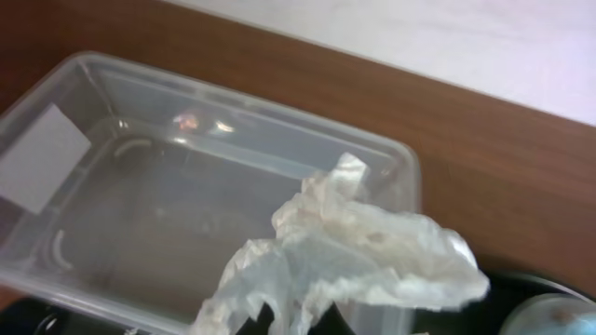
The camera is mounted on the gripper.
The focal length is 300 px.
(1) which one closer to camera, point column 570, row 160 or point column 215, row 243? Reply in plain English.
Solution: It looks like point column 215, row 243 is nearer.
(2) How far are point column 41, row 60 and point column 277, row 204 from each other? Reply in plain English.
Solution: Close to 0.363 m.
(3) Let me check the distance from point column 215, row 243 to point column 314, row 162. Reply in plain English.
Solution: roughly 0.132 m
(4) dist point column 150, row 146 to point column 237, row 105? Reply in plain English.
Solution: roughly 0.138 m
